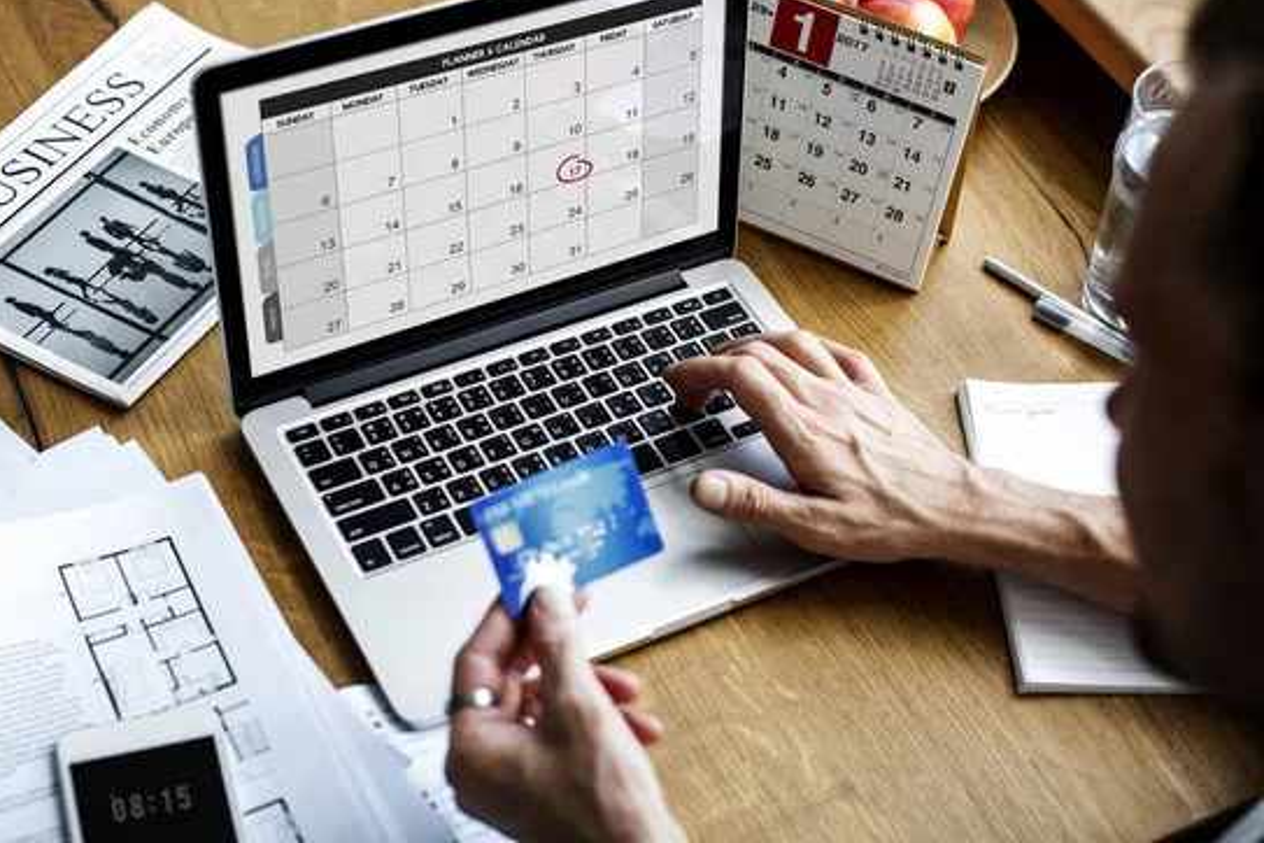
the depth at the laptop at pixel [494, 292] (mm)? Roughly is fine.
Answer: 1118 mm
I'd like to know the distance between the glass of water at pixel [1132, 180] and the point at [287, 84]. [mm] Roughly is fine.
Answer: 429 mm
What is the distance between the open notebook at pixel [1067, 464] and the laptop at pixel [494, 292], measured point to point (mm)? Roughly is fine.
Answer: 286 mm
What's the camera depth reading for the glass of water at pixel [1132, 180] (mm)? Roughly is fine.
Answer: 1157 mm
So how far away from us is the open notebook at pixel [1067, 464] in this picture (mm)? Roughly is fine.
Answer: 1106 mm
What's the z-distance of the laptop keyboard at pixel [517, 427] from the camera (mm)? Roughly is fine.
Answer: 1091 mm
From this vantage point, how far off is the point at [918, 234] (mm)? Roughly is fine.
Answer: 1176 mm
